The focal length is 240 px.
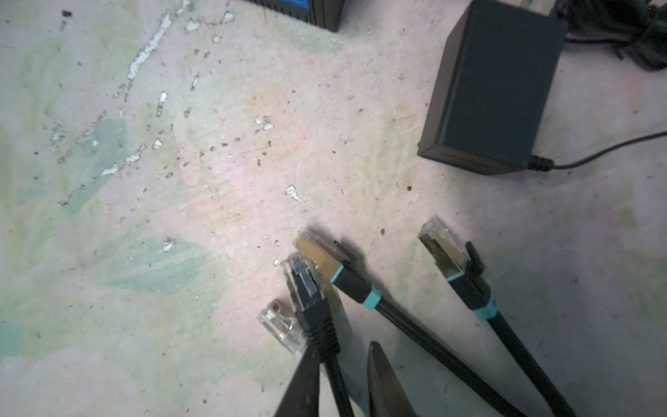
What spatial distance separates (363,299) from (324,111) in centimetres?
7.9

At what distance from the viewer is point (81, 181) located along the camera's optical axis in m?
0.118

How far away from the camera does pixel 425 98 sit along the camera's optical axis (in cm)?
11.1

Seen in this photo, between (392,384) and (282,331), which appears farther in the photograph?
(282,331)

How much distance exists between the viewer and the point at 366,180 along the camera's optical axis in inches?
4.43

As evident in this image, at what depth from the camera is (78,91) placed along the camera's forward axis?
116mm

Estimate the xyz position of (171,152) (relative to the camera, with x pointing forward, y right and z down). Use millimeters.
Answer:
(116, -74, -24)

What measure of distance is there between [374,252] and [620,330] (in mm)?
123

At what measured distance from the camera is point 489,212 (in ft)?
0.365

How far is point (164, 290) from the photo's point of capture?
11.8 centimetres

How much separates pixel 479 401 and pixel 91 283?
0.636 ft

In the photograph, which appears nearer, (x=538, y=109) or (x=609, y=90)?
(x=538, y=109)

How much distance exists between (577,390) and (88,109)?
0.860 ft

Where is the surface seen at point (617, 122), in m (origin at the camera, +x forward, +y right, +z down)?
(0.108, 0.129, -0.037)

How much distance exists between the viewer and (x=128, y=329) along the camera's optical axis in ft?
0.392

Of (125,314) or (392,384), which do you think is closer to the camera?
(392,384)

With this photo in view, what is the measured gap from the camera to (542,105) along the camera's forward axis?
0.084m

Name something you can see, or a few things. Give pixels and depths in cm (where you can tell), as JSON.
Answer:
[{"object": "clear plug", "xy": [281, 325]}, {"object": "power adapter", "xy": [491, 86], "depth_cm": 8.5}, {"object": "black plug", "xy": [304, 285], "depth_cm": 10.3}]
